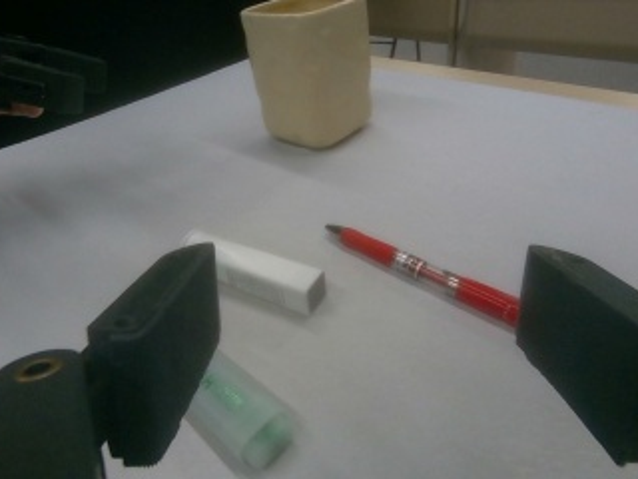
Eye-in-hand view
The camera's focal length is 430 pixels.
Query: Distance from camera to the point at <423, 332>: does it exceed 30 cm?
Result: No
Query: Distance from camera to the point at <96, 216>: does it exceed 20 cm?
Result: Yes
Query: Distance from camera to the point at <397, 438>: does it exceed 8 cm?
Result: Yes
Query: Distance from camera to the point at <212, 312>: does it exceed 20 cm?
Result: No
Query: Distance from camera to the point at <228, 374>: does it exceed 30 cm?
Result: No
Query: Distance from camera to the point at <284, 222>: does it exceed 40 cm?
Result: No
